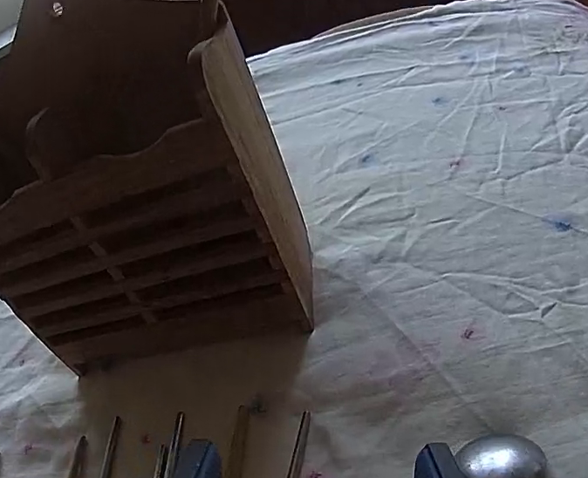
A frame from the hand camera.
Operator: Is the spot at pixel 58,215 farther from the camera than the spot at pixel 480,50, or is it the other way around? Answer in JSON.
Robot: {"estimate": "spot at pixel 480,50"}
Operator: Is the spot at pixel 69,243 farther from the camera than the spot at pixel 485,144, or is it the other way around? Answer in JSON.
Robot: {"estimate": "spot at pixel 485,144"}
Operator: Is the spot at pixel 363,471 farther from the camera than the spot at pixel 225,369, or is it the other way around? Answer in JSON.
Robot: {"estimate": "spot at pixel 225,369"}
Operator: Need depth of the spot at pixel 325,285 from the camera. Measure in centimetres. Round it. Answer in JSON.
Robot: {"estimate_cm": 27}
